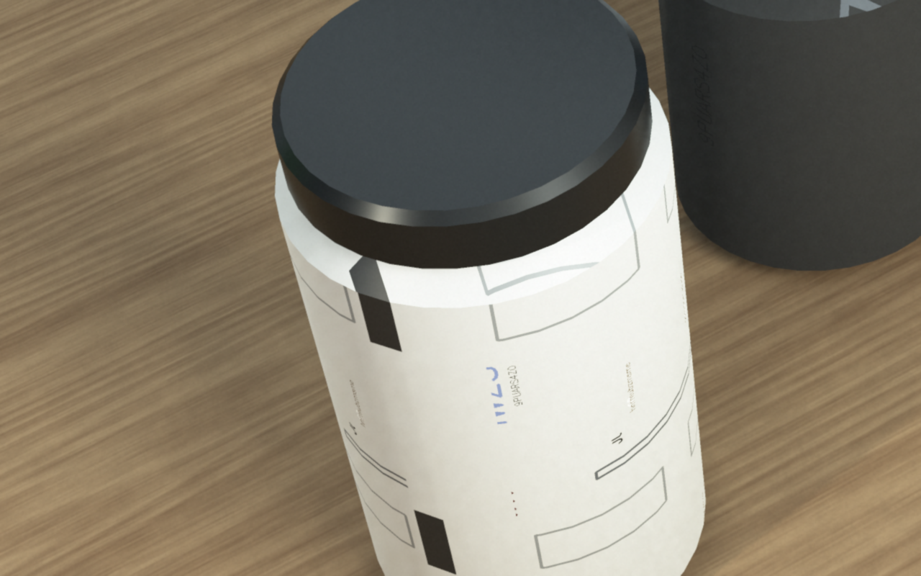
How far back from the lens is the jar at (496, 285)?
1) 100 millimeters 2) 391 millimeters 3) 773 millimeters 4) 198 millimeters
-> 2
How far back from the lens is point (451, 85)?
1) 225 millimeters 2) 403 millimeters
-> 2
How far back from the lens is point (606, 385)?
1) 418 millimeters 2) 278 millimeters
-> 1
